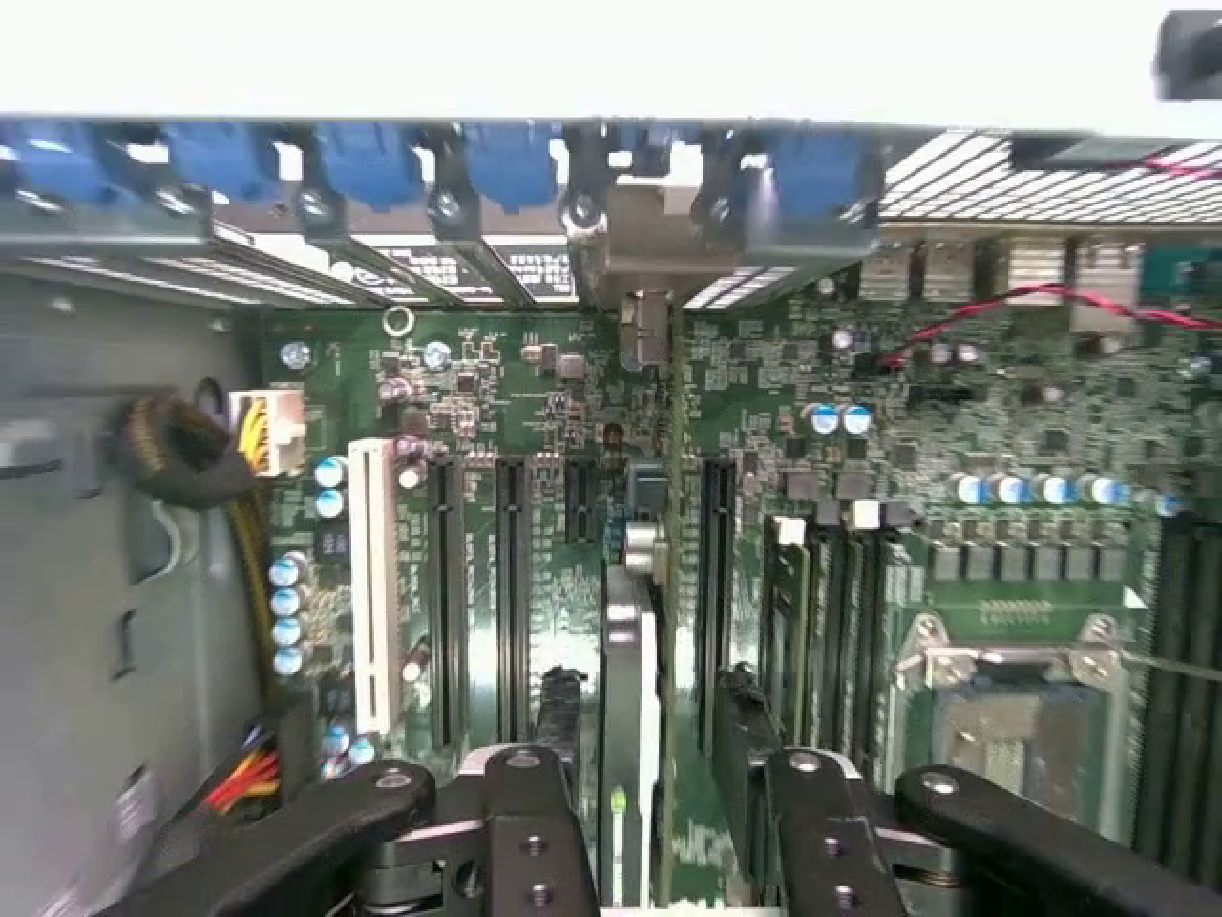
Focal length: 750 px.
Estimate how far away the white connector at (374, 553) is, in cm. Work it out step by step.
Actual span ≈ 8.6 cm
Edges: (371, 440), (380, 732)
Apparent span = √((380 - 371)² + (732 - 440)²) = 292 px
Depth = focal length · actual span / apparent span = 750 · 8.6 / 292 = 22.1 cm
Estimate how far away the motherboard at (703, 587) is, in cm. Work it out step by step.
Actual span ≈ 27.0 cm
Edges: (283, 630), (1161, 541)
Apparent span = √((1161 - 283)² + (630 - 541)²) = 882 px
Depth = focal length · actual span / apparent span = 750 · 27.0 / 882 = 23.0 cm
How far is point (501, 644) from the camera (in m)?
0.23
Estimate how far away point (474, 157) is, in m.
0.10
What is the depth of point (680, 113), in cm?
7.2
